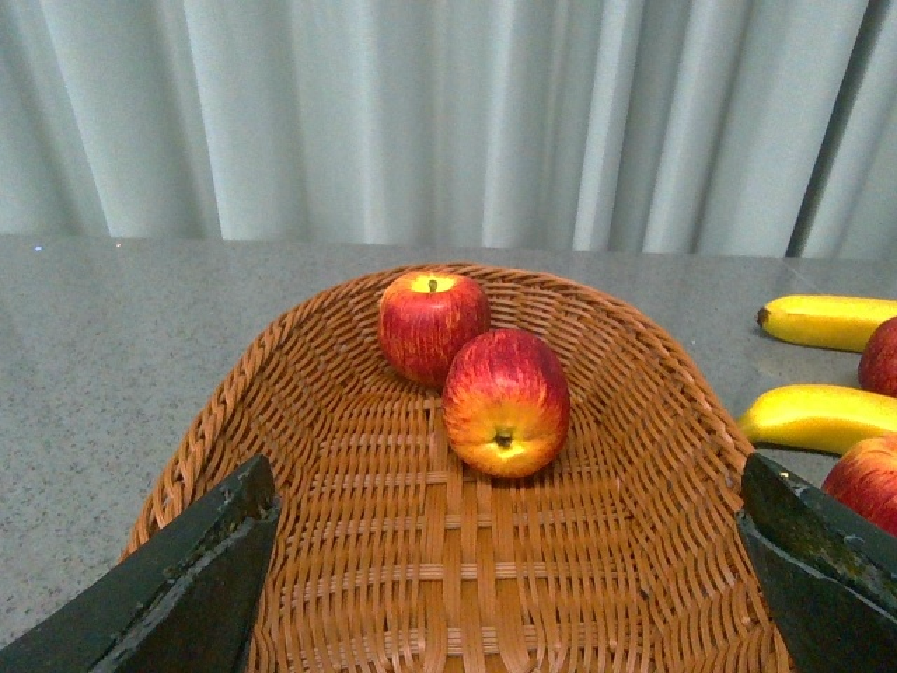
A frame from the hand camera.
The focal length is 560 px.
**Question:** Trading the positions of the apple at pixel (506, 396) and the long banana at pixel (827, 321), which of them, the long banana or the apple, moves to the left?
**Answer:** the long banana

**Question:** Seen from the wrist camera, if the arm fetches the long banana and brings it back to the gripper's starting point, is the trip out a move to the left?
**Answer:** no

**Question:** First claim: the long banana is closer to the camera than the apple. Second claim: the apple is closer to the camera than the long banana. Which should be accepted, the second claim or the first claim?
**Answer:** the second claim

